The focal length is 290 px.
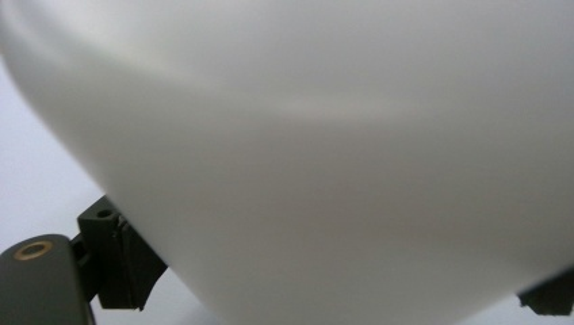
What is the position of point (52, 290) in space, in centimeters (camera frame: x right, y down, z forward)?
(-4.3, 2.3, 5.3)

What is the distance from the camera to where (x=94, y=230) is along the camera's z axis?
65mm

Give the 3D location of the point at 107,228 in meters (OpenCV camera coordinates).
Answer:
(-0.040, 0.014, 0.064)

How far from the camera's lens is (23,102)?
0.214m

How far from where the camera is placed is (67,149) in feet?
0.600

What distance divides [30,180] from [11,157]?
0.028 meters

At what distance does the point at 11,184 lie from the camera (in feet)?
0.550

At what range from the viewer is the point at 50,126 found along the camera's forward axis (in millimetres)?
194

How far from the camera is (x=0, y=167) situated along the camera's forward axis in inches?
6.93

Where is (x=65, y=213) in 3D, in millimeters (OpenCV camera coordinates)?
(-118, 27, 155)

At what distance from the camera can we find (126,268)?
6.7 centimetres

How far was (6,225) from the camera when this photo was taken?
5.95 inches

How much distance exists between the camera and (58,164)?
17.6cm
